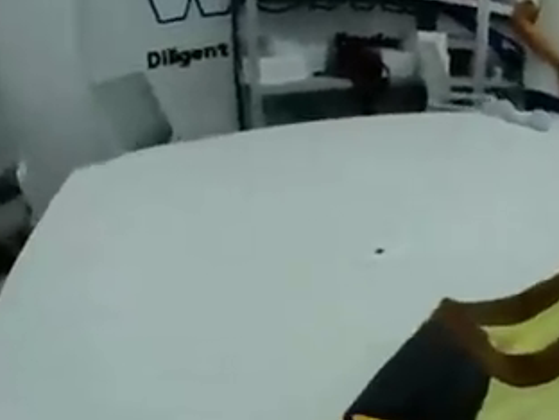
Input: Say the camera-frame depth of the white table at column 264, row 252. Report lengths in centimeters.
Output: Depth: 42.6 cm.
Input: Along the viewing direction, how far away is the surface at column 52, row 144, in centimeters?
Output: 195.8 cm, roughly.
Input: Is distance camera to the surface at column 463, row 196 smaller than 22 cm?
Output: no
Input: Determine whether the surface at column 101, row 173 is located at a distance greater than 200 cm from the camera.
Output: no
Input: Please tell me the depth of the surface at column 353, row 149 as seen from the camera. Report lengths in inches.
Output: It's 29.0 in away.
